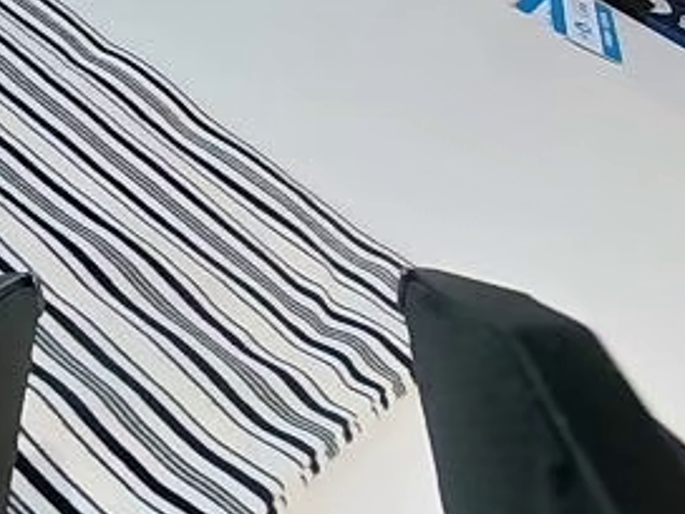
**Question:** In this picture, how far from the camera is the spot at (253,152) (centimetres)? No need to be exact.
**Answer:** Its depth is about 29 centimeters.

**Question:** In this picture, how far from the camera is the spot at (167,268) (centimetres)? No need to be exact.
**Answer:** Its depth is about 23 centimeters.

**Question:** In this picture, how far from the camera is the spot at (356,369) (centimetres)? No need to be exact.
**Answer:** Its depth is about 24 centimeters.

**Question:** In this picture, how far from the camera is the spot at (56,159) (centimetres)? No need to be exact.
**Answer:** Its depth is about 24 centimeters.

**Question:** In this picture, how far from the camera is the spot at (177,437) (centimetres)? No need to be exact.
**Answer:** Its depth is about 19 centimeters.

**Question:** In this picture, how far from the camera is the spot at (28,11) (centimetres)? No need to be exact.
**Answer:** Its depth is about 29 centimeters.

